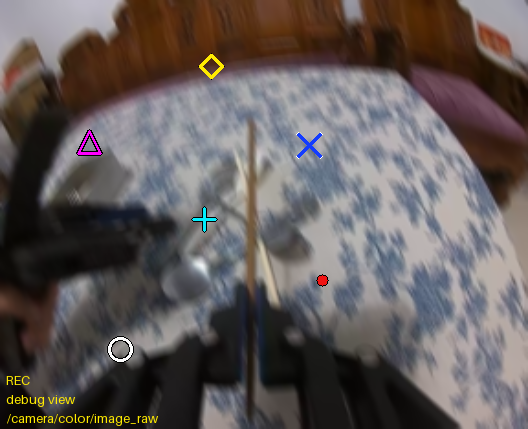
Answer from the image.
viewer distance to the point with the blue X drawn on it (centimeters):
31
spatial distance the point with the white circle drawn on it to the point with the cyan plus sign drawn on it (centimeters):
16
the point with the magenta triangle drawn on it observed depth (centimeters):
54
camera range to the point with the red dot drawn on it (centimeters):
19
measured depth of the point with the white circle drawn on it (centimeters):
17
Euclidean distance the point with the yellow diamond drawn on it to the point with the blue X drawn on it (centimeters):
114
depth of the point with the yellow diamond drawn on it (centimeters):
111
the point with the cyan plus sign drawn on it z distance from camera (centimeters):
26
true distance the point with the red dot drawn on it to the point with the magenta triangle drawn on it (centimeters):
71
